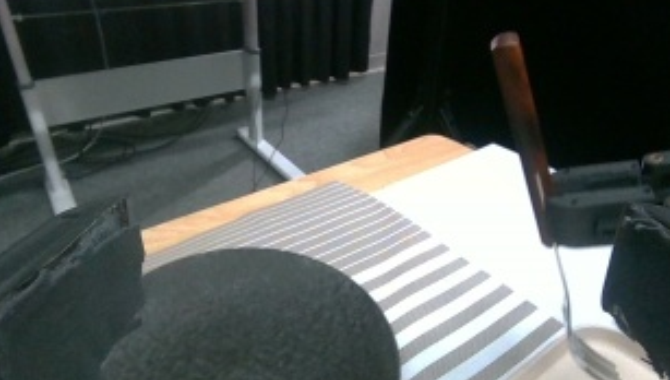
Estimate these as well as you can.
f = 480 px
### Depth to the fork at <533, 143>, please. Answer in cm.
20.0 cm

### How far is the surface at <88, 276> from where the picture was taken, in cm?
7.4 cm

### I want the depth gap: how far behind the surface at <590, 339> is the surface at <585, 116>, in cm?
71.5 cm

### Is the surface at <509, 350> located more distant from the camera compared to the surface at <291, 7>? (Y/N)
N

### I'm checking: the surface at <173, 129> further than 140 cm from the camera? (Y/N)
Y

